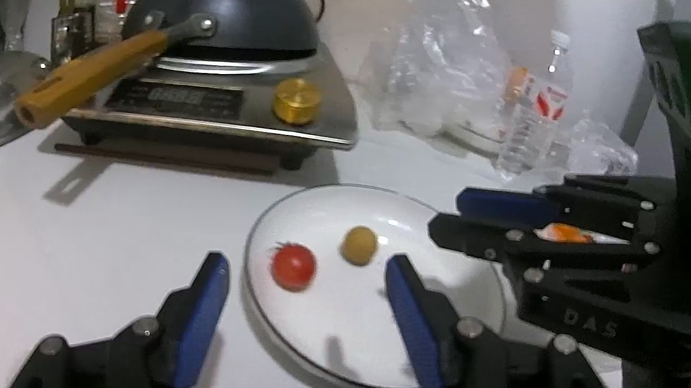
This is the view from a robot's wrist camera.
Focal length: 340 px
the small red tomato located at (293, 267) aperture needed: 3 cm
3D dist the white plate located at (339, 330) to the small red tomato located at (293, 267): 5 cm
